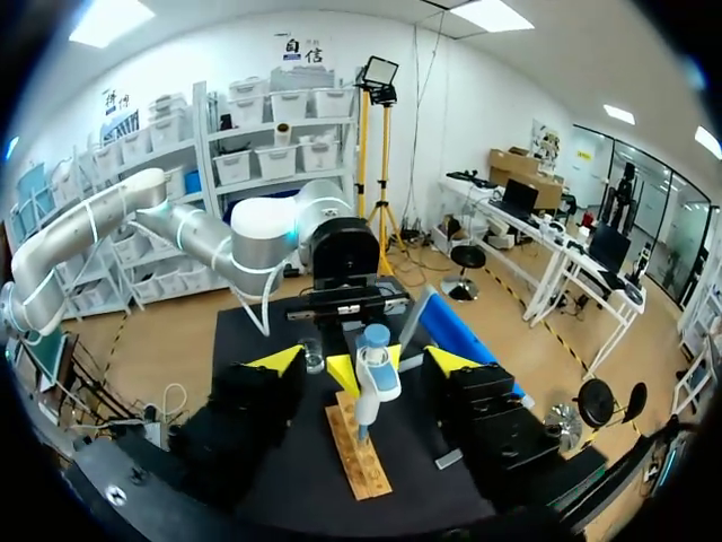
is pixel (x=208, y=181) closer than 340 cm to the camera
Yes
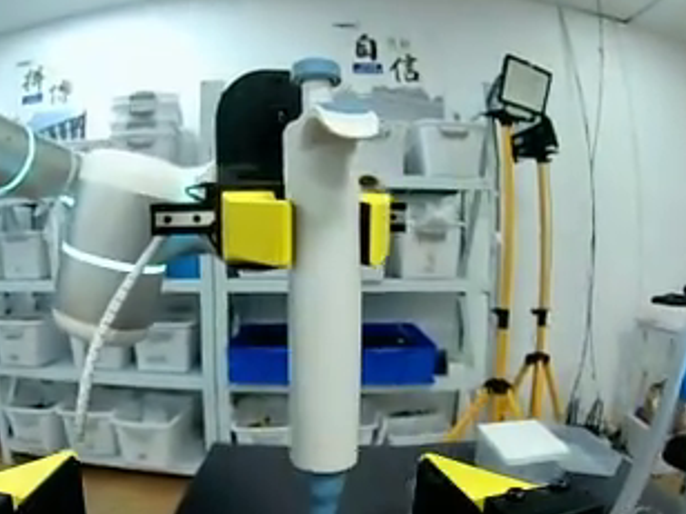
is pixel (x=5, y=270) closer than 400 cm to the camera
Yes
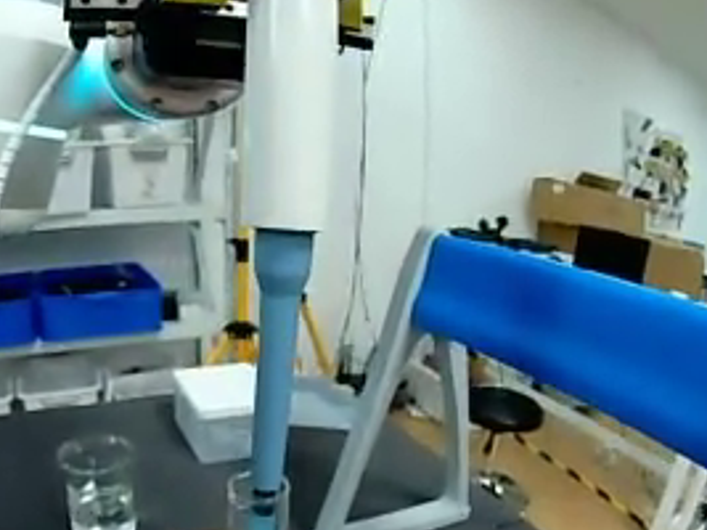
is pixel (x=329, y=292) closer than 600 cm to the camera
Yes
